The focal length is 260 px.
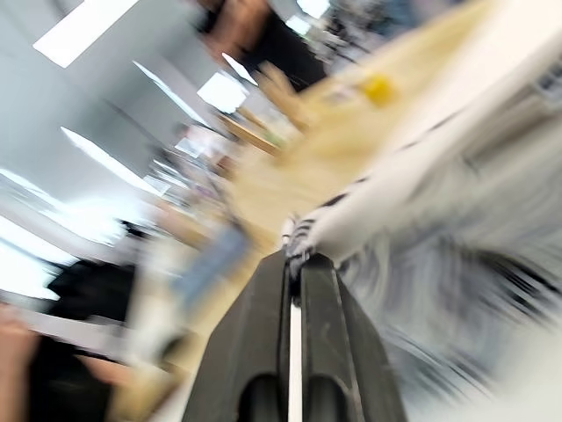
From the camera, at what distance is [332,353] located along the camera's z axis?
0.056 m

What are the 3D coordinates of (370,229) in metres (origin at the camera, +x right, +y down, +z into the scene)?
(0.028, 0.000, 0.090)

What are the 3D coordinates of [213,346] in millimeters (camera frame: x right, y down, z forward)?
(-16, 26, 59)

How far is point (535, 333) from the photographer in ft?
0.513

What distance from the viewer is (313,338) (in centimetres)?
5.9

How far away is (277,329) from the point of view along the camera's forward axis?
0.202 feet

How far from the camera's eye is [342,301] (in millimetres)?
66

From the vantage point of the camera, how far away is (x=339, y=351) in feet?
0.186

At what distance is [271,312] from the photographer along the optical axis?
65 millimetres

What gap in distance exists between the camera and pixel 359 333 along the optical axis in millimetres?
60

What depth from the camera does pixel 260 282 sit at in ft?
0.236

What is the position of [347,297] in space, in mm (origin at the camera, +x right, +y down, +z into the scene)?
(15, 17, 67)
